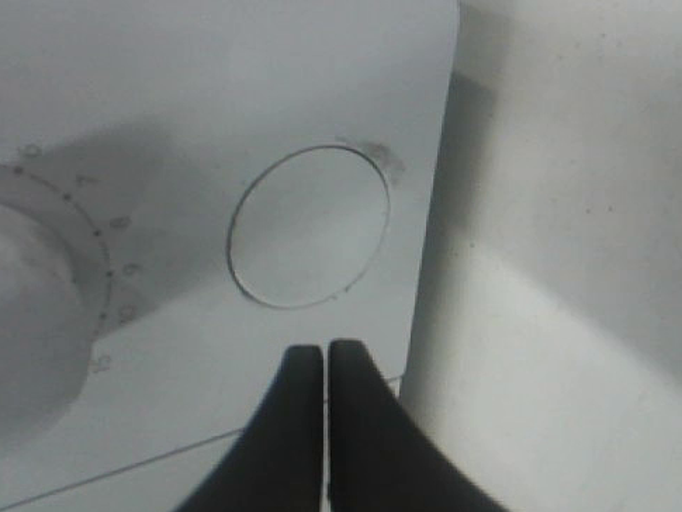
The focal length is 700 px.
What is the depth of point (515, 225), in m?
0.146
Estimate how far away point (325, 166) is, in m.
0.126
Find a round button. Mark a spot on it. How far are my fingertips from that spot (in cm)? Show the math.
Where the fingertips would meet: pixel (313, 393), depth ≈ 12.0 cm
Round button: pixel (310, 221), depth ≈ 13.0 cm
Forward = object depth − fingertip depth = 13.0 − 12.0 = 1.0 cm
Right of the fingertips ≈ -0.1 cm
Down from the fingertips ≈ -2.9 cm
Distance = √(forward² + right² + down²) = √(1.0² + (-0.1)² + (-2.9)²) = 3.1 cm
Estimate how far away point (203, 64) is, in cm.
10.8
